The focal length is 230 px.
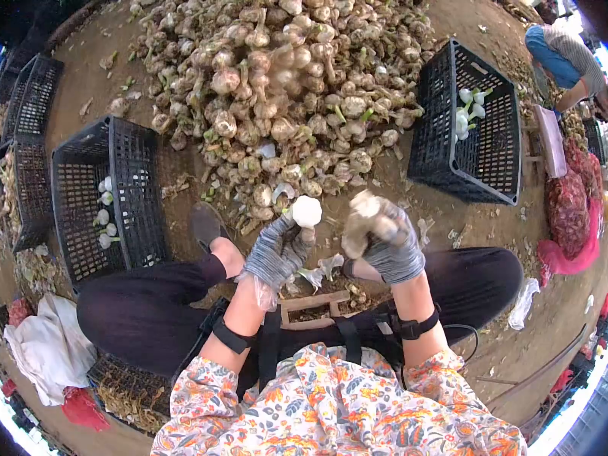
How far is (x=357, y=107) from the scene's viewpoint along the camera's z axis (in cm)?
50.3

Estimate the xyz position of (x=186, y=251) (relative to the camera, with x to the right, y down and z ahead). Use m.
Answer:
(-0.355, 0.071, 0.640)

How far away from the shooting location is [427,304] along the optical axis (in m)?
0.298

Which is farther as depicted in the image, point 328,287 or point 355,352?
point 328,287

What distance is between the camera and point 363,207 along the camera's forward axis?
230 mm

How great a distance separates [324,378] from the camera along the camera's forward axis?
255mm

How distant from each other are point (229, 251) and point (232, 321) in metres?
0.285

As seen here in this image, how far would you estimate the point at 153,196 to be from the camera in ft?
1.964

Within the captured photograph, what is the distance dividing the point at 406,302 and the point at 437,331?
0.265ft

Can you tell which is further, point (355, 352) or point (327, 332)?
point (327, 332)

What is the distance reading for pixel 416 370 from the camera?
0.300m

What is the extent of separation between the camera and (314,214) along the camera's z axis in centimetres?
33.3

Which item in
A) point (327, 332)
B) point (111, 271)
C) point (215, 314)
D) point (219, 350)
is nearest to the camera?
point (219, 350)

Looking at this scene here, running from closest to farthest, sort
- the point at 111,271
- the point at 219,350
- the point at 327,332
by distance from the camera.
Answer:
the point at 219,350 < the point at 327,332 < the point at 111,271

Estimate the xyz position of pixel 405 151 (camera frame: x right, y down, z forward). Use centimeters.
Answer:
(31.7, -24.0, 65.2)

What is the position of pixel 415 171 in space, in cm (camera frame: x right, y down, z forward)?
(33.7, -17.1, 63.7)

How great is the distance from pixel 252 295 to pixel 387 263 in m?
0.195

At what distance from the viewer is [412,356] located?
1.016 feet

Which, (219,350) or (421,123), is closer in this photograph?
(219,350)

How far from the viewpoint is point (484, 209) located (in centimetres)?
69.5

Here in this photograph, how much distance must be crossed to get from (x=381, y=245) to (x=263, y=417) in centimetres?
25.5

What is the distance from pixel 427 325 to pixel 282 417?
0.244 metres

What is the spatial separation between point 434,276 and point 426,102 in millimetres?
555
